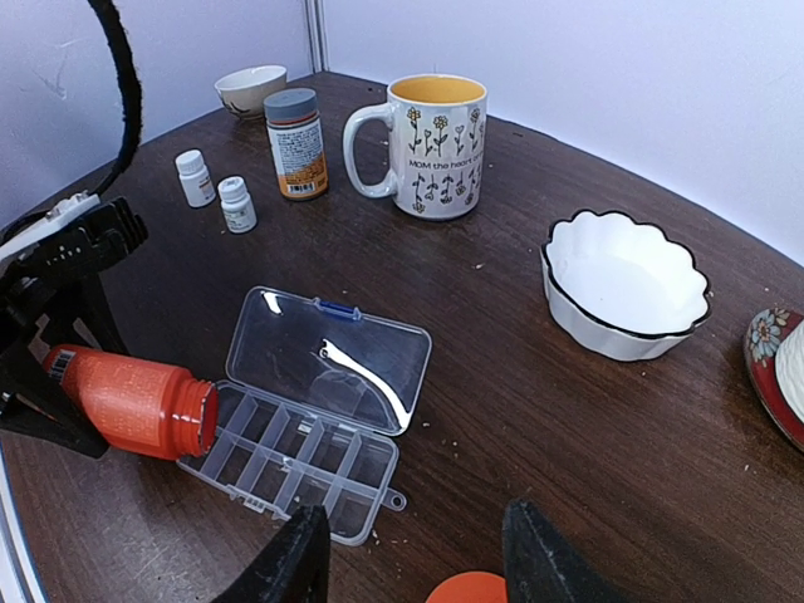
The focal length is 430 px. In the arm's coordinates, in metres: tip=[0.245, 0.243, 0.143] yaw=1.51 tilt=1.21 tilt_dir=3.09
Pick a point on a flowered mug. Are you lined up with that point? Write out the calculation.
Flowered mug: at (434, 113)
Where the gripper would land if lowered straight down: (421, 589)
Offset right in the image ≈ 0.018 m
Offset up in the image ≈ 0.299 m
Image right, in the arm's axes = (cos(yaw), sin(yaw)) = (cos(1.51), sin(1.51)) = (0.061, 0.998)
Image up, in the arm's axes = (-sin(yaw), cos(yaw)) = (-0.998, 0.061)
Move = offset right × image right + offset up × image up = 0.018 × (0.061, 0.998) + 0.299 × (-0.998, 0.061) = (-0.297, 0.036) m
New position = tip + move = (0.245, 0.243) + (-0.297, 0.036) = (-0.052, 0.279) m
Distance to move = √((-0.297)² + 0.036²) = 0.299 m
Lined up (within 0.02 m)? 0.299 ≥ 0.02, so no
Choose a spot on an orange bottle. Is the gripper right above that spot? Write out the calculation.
Orange bottle: at (152, 408)
Where the gripper would land if lowered straight down: (421, 589)
Offset right in the image ≈ -0.132 m
Offset up in the image ≈ 0.063 m
Image right, in the arm's axes = (cos(yaw), sin(yaw)) = (cos(1.51), sin(1.51)) = (0.061, 0.998)
Image up, in the arm's axes = (-sin(yaw), cos(yaw)) = (-0.998, 0.061)
Move = offset right × image right + offset up × image up = -0.132 × (0.061, 0.998) + 0.063 × (-0.998, 0.061) = (-0.071, -0.128) m
New position = tip + move = (0.245, 0.243) + (-0.071, -0.128) = (0.174, 0.115) m
Distance to move = √((-0.071)² + (-0.128)²) = 0.146 m
Lined up (within 0.02 m)? 0.146 ≥ 0.02, so no
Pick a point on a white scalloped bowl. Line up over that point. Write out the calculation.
White scalloped bowl: at (626, 289)
Where the gripper would land if lowered straight down: (421, 589)
Offset right in the image ≈ 0.174 m
Offset up in the image ≈ 0.207 m
Image right, in the arm's axes = (cos(yaw), sin(yaw)) = (cos(1.51), sin(1.51)) = (0.061, 0.998)
Image up, in the arm's axes = (-sin(yaw), cos(yaw)) = (-0.998, 0.061)
Move = offset right × image right + offset up × image up = 0.174 × (0.061, 0.998) + 0.207 × (-0.998, 0.061) = (-0.196, 0.186) m
New position = tip + move = (0.245, 0.243) + (-0.196, 0.186) = (0.049, 0.429) m
Distance to move = √((-0.196)² + 0.186²) = 0.270 m
Lined up to begin with (within 0.02 m)? 0.270 ≥ 0.02, so no
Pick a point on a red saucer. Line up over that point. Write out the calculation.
Red saucer: at (771, 325)
Where the gripper would land if lowered straight down: (421, 589)
Offset right in the image ≈ 0.315 m
Offset up in the image ≈ 0.155 m
Image right, in the arm's axes = (cos(yaw), sin(yaw)) = (cos(1.51), sin(1.51)) = (0.061, 0.998)
Image up, in the arm's axes = (-sin(yaw), cos(yaw)) = (-0.998, 0.061)
Move = offset right × image right + offset up × image up = 0.315 × (0.061, 0.998) + 0.155 × (-0.998, 0.061) = (-0.135, 0.324) m
New position = tip + move = (0.245, 0.243) + (-0.135, 0.324) = (0.110, 0.567) m
Distance to move = √((-0.135)² + 0.324²) = 0.351 m
Lined up to begin with (within 0.02 m)? 0.351 ≥ 0.02, so no
